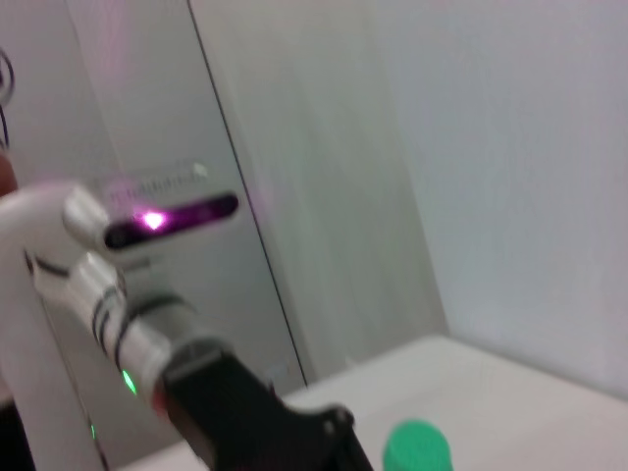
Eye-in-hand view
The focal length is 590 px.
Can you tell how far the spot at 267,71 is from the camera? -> It's 1.330m away.
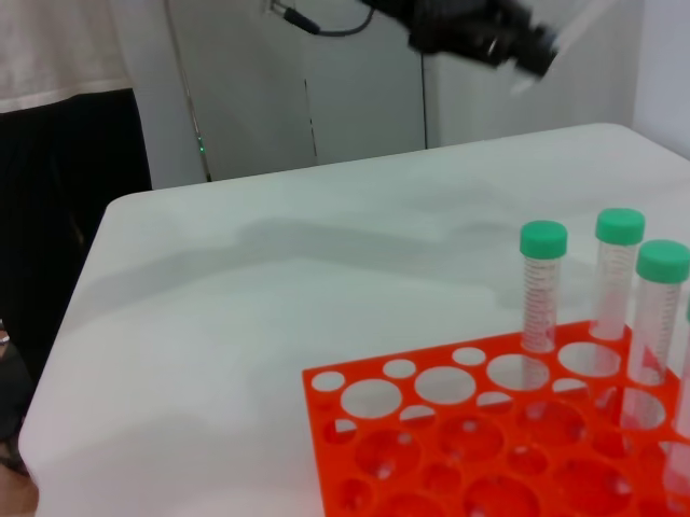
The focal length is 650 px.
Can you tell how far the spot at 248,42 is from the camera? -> It's 1.702m away.
